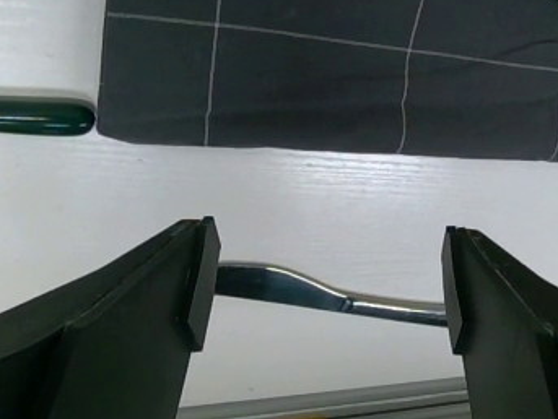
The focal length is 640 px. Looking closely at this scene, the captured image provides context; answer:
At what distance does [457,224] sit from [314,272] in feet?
0.298

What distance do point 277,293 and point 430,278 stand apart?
9.8 centimetres

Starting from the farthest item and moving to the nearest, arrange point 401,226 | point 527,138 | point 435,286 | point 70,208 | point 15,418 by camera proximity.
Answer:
point 435,286 > point 401,226 > point 527,138 > point 70,208 > point 15,418

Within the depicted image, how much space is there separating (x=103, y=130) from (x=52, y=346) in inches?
8.02

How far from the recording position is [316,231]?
0.354 metres

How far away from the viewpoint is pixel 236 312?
370 mm

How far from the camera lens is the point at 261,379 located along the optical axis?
40.4cm

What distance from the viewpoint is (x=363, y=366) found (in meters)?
0.422

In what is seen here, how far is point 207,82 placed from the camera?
0.926 feet

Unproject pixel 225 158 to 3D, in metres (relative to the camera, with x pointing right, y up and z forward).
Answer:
(-0.026, 0.025, 0.317)

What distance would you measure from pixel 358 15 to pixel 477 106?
0.280 ft

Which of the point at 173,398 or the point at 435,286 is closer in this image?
the point at 173,398

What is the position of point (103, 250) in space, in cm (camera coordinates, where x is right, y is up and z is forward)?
(-8.6, -2.0, 32.8)

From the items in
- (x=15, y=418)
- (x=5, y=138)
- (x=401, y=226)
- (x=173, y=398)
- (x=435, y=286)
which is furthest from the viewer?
(x=435, y=286)

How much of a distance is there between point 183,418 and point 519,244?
0.235 meters

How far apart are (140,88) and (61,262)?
0.342 feet

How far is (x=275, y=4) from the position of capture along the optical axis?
0.277 meters

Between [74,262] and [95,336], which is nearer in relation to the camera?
[95,336]

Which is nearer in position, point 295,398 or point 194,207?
point 194,207

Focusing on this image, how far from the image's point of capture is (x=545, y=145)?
345mm

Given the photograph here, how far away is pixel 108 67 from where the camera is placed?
26.5 cm

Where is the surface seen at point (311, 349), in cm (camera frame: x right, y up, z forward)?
(2.1, -8.6, 40.1)

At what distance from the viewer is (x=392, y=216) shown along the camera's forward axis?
1.186 feet
